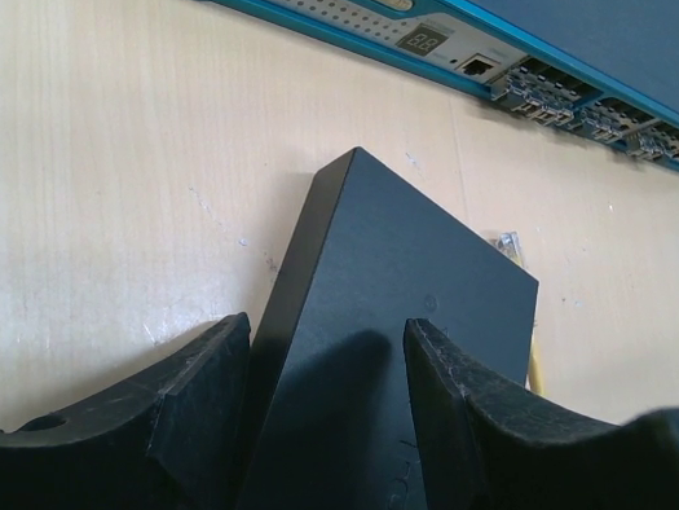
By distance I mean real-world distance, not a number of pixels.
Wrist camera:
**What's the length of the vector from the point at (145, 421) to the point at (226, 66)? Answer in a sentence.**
The vector from the point at (145, 421) to the point at (226, 66) has a length of 12.8 cm.

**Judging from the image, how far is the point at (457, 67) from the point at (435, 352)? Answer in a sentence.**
The point at (457, 67) and the point at (435, 352) sit about 15.7 cm from each other.

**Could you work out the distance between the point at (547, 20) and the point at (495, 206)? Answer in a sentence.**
The distance separating the point at (547, 20) and the point at (495, 206) is roughly 8.3 cm.

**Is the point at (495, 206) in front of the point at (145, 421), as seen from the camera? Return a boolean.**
False

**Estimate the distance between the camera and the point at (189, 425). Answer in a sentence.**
The point at (189, 425) has a depth from the camera of 9.7 cm.

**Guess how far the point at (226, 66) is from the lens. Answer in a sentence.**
The depth of the point at (226, 66) is 17.0 cm.

